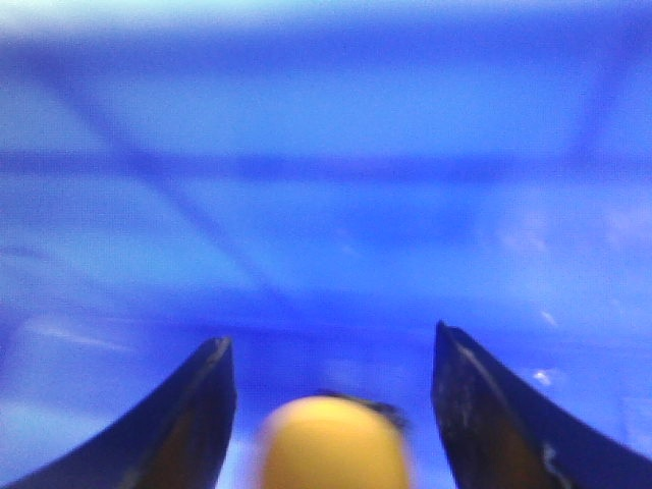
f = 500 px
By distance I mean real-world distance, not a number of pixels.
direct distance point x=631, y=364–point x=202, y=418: 16.6 cm
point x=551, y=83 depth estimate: 8.7 cm
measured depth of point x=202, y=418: 9.1 cm
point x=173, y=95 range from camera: 10.0 cm
